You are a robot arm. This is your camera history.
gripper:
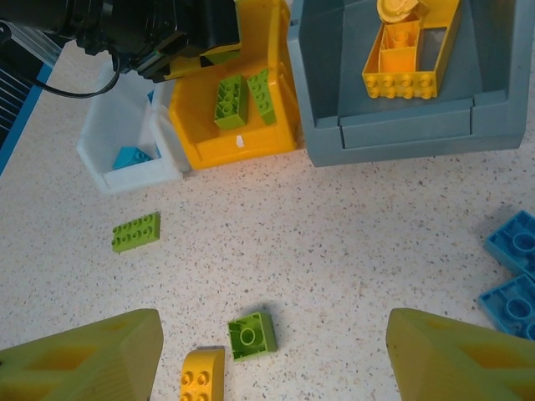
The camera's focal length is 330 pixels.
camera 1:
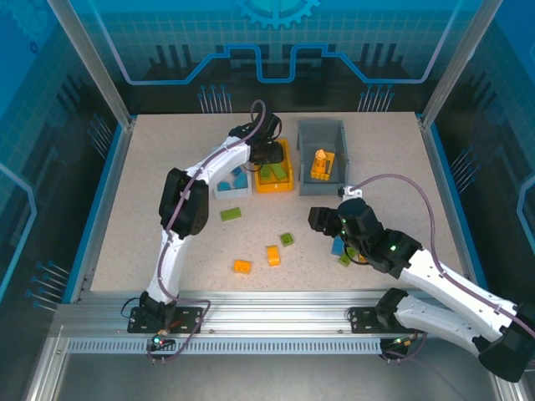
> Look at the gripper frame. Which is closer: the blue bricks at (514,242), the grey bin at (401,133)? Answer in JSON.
{"result": "blue bricks"}
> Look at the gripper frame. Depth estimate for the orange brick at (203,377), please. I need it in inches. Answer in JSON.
{"result_in": 11}
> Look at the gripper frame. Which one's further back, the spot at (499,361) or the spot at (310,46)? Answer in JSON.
{"result": "spot at (310,46)"}
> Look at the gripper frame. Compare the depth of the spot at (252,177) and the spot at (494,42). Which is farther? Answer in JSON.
{"result": "spot at (252,177)"}
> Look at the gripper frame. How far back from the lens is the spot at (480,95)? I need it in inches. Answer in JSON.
{"result_in": 9}
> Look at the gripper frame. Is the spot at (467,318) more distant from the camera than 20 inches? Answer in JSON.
{"result": false}
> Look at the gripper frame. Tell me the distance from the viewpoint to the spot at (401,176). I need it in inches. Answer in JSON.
{"result_in": 11}
